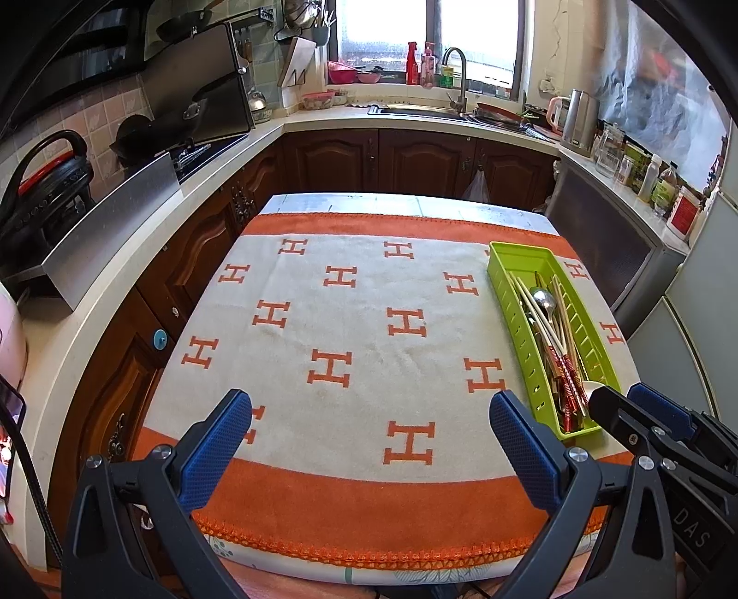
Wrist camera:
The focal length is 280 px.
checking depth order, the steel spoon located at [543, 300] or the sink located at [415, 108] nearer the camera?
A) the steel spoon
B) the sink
A) the steel spoon
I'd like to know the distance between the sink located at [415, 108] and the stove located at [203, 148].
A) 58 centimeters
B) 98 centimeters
B) 98 centimeters
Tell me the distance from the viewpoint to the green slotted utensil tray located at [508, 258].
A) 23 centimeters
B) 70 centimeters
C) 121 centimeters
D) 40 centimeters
D) 40 centimeters
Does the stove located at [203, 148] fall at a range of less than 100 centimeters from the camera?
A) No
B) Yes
B) Yes
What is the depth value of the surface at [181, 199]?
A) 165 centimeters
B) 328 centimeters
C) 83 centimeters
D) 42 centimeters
D) 42 centimeters
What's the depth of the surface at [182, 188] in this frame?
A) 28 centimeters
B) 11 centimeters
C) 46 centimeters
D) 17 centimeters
C) 46 centimeters
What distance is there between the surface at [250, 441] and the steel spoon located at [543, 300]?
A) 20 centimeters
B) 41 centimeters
B) 41 centimeters
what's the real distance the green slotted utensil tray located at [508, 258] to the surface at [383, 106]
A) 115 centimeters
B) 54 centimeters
A) 115 centimeters
